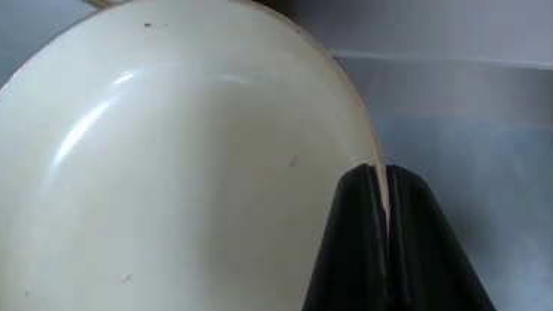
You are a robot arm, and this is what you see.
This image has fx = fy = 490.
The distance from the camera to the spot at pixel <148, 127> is 7.6 inches.
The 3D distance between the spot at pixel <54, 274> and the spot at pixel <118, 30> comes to 3.5 inches.
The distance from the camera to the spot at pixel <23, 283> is 7.2 inches.
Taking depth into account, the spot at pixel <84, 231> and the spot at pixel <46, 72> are 2.3 inches apart.
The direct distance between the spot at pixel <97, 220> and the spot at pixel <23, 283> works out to 1.3 inches.
